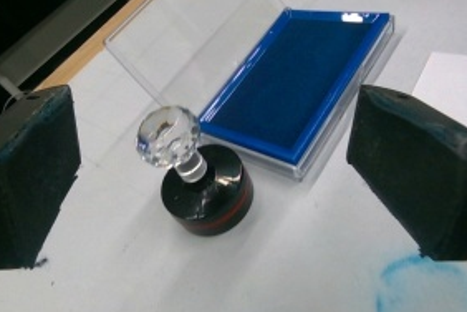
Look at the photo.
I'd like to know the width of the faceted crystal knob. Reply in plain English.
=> About 3.2 centimeters across.
